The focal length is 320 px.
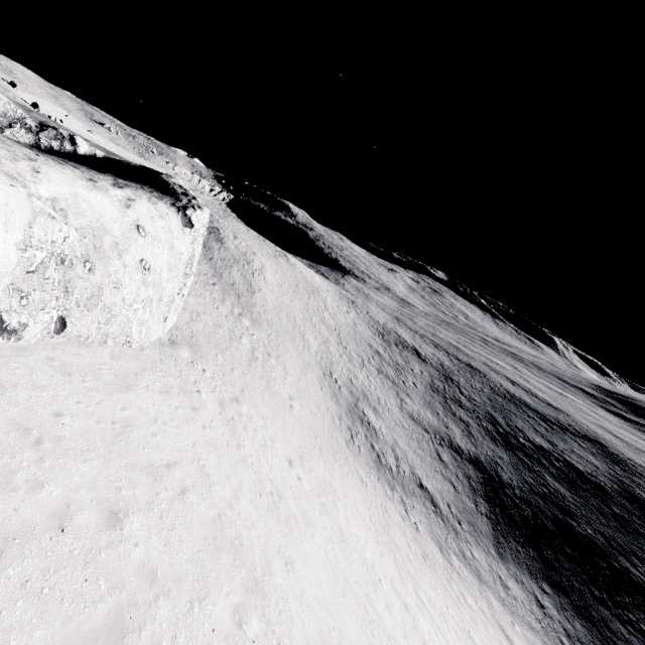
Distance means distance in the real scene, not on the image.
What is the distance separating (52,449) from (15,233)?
18.1 ft

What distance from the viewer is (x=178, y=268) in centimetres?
1784

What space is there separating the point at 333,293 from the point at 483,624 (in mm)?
55991

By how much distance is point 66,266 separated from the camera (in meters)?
10.5

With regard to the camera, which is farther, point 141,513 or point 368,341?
point 368,341

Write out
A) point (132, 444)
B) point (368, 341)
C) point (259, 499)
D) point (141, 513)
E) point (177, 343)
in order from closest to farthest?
point (141, 513) < point (132, 444) < point (259, 499) < point (177, 343) < point (368, 341)

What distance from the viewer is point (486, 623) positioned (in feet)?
72.1

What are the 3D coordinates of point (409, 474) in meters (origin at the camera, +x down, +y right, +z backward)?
(16.01, 9.20, -34.03)

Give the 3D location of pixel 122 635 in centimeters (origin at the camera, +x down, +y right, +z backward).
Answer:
(529, -338, -545)

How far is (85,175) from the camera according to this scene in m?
13.1

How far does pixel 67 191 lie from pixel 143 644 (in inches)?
493

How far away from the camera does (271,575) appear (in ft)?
31.8

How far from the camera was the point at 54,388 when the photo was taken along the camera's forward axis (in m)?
8.98

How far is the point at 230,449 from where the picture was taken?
47.2ft

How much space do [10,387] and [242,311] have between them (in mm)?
24513

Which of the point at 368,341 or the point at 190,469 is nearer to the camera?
the point at 190,469

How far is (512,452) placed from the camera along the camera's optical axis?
50.5 m

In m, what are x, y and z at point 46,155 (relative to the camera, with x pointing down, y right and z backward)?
(-6.63, -10.95, -12.81)

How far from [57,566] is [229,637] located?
388cm

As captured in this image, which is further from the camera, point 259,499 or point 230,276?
point 230,276

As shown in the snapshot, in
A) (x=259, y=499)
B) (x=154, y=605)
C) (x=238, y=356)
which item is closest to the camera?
(x=154, y=605)

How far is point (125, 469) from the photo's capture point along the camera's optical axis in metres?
8.62

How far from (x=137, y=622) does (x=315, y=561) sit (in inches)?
327
